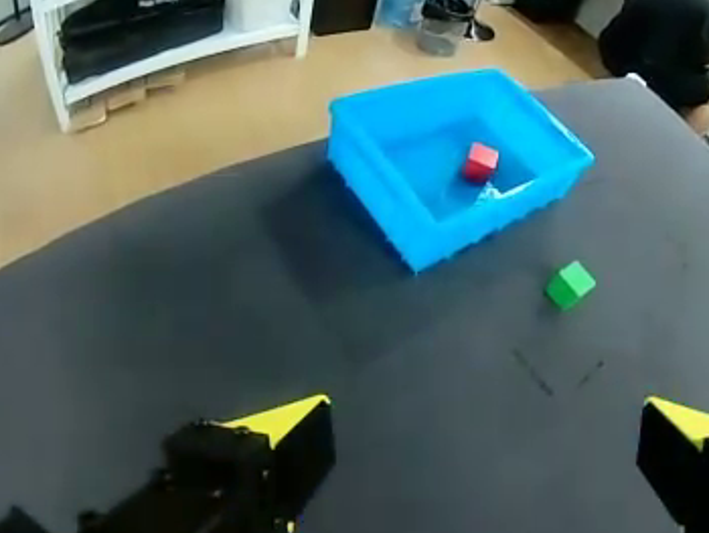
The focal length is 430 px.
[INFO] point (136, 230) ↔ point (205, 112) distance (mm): 1313
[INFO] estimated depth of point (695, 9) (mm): 1083
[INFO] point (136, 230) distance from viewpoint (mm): 360
